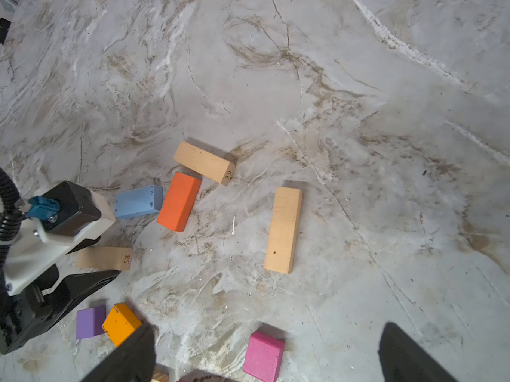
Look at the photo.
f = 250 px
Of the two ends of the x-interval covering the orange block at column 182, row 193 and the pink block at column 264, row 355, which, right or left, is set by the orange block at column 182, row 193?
left

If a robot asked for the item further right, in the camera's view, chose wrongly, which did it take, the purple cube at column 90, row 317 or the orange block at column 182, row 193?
the purple cube

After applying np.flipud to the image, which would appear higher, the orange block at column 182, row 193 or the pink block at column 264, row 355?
the pink block

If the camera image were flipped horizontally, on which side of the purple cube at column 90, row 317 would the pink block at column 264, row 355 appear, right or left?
left

